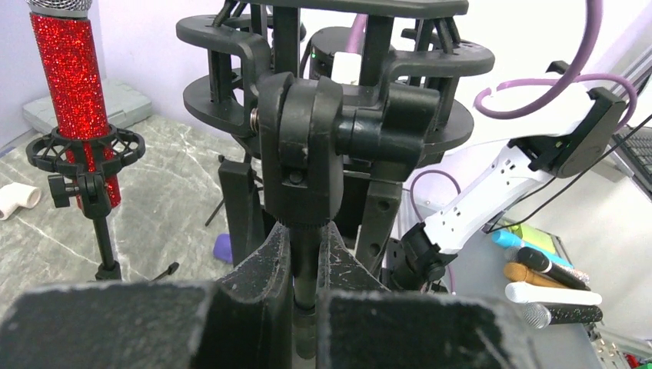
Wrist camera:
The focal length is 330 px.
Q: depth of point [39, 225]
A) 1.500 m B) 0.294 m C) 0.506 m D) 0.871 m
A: C)
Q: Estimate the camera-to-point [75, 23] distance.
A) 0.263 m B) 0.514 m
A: A)
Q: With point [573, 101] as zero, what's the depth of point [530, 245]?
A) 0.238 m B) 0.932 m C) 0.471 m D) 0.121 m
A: C)
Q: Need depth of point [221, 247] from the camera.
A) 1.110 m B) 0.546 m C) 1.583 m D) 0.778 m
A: B)
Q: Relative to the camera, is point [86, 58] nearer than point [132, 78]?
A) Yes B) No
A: A)
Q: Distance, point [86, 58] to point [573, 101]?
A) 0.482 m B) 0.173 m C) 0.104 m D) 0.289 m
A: A)
